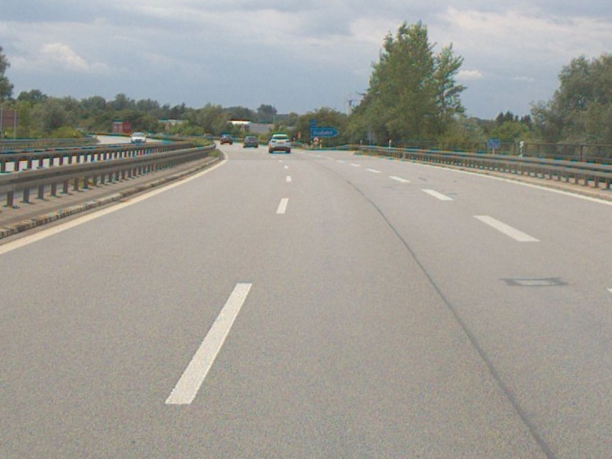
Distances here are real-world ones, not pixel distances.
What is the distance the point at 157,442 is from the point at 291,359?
244cm

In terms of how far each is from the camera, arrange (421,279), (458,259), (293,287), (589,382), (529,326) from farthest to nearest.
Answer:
1. (458,259)
2. (421,279)
3. (293,287)
4. (529,326)
5. (589,382)

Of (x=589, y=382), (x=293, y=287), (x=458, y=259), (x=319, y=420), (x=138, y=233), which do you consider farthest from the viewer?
(x=138, y=233)

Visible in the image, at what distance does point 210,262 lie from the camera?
52.3 ft

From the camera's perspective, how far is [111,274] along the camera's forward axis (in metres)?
14.6

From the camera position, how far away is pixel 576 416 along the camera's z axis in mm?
7223

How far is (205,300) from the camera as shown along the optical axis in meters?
12.3

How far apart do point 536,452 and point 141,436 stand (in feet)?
6.63

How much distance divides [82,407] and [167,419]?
26.8 inches

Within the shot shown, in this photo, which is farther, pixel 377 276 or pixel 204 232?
pixel 204 232

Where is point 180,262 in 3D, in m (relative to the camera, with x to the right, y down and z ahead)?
(-1.51, 0.38, 16.08)

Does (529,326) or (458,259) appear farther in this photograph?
(458,259)

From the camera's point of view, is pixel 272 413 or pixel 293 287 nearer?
pixel 272 413

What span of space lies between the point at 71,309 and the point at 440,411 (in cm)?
520

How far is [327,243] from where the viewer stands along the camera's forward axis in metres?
18.9

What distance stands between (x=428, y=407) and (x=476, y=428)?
0.56 metres

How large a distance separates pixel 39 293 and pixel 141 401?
5425 mm

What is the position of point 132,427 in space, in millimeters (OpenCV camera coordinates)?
(-914, 995, 7090)

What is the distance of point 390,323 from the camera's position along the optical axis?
1078 centimetres

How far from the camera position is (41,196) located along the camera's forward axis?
86.4 ft

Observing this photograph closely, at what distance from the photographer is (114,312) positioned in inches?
450

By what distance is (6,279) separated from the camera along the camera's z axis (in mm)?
14197

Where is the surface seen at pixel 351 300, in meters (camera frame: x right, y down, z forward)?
(0.42, 0.63, 12.24)
